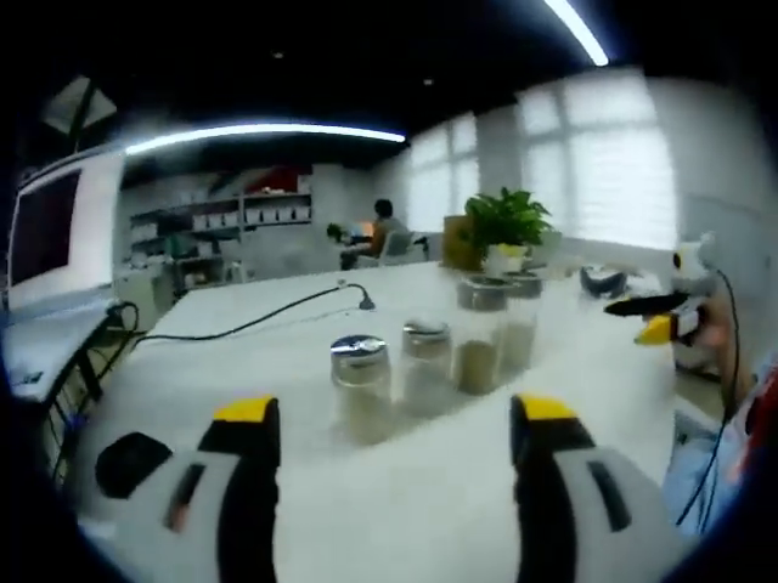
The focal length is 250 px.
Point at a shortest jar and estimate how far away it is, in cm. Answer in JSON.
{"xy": [426, 363], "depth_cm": 20.9}
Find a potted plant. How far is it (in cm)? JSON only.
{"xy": [508, 224], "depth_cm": 87.9}
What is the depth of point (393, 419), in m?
0.22
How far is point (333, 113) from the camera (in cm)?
315.0
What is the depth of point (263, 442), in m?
0.07
